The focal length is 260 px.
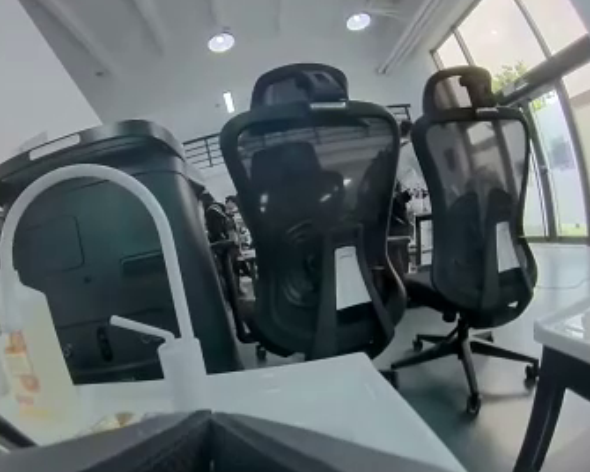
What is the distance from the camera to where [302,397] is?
325mm

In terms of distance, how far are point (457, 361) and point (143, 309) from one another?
4.567 feet

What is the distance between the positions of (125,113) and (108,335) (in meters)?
5.88

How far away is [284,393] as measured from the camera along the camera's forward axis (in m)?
0.33

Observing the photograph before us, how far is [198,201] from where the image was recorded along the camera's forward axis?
68.0cm

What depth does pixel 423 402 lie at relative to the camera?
946 mm

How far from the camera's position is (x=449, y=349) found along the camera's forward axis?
1112mm

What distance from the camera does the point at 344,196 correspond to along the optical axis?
0.76 m

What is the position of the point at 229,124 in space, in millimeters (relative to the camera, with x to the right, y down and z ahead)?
(-146, -274, 624)

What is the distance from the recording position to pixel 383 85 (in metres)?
6.15

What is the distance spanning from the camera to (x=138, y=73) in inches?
174.17

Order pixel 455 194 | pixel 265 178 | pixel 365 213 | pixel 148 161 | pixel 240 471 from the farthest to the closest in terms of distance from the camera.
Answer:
pixel 455 194
pixel 365 213
pixel 265 178
pixel 148 161
pixel 240 471

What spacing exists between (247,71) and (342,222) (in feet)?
18.62

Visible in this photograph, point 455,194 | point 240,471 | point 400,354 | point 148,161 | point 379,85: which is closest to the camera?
point 240,471

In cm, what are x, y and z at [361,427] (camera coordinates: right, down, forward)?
(8.5, 20.4, 25.4)

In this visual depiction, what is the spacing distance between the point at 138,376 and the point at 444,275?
988mm

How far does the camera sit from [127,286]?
1.600 feet

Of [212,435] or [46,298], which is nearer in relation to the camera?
[212,435]

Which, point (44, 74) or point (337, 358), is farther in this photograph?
point (44, 74)

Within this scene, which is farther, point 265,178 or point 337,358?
point 265,178

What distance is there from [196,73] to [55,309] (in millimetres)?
5808

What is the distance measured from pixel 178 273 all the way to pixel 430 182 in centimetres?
87.8

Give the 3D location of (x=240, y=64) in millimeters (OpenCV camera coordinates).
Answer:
(-932, -3549, 5092)
